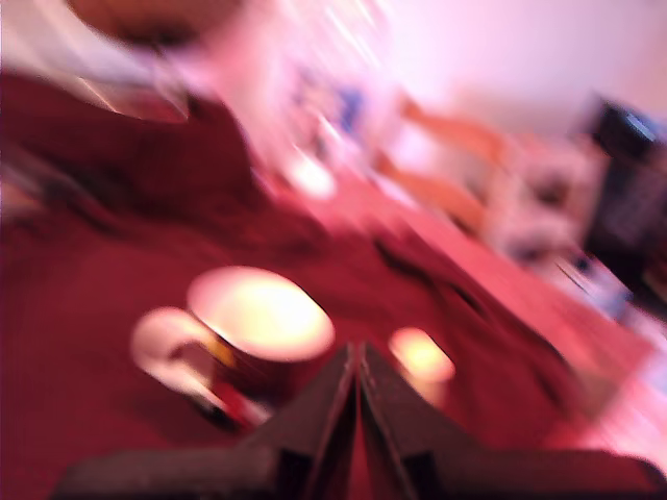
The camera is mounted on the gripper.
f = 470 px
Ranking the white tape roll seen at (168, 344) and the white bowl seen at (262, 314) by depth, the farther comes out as the white bowl.
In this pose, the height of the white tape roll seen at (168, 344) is 6.3cm.
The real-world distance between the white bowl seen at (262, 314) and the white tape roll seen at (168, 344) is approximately 7.6cm.
